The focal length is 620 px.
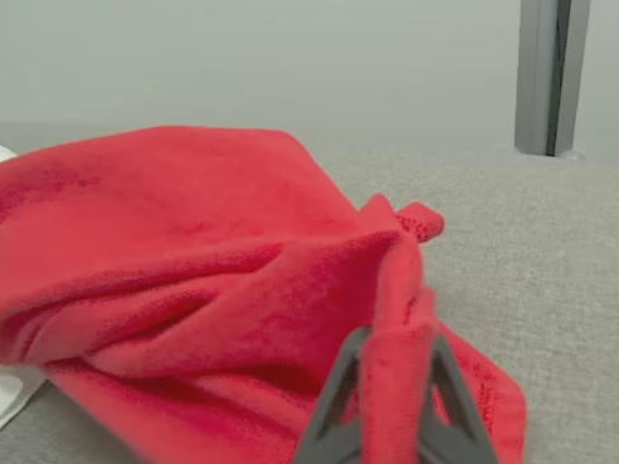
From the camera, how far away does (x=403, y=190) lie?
1.127 ft

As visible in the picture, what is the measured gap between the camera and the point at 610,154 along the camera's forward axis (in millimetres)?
626

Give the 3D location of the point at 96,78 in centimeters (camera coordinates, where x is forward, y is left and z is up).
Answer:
(90.7, 28.1, 20.3)

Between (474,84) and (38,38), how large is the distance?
600 mm

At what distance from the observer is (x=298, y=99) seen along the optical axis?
30.41 inches

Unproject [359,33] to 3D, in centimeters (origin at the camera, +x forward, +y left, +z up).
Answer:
(69.6, -5.6, 21.3)

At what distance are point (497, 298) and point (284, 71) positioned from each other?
0.572 meters

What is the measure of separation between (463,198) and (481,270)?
2.91 inches

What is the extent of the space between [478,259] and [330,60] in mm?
504

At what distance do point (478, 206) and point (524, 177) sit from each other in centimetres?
5.1

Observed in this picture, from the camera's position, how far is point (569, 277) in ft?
0.816

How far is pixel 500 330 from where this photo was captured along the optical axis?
0.225 metres

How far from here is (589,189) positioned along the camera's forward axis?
327 mm

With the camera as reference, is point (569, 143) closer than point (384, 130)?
Yes

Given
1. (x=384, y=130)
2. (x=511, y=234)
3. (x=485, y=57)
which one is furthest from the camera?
(x=384, y=130)

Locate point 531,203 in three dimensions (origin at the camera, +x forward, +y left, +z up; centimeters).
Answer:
(31.4, -11.5, 1.6)

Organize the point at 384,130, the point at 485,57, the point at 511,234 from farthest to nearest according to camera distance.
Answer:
1. the point at 384,130
2. the point at 485,57
3. the point at 511,234

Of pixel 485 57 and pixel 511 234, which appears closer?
pixel 511 234

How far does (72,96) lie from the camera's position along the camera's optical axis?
94.5 cm

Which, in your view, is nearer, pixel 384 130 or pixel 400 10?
pixel 400 10

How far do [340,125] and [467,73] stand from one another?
16.9 centimetres

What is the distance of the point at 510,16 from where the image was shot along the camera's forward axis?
61.4cm

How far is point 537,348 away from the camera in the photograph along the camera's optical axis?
213 millimetres
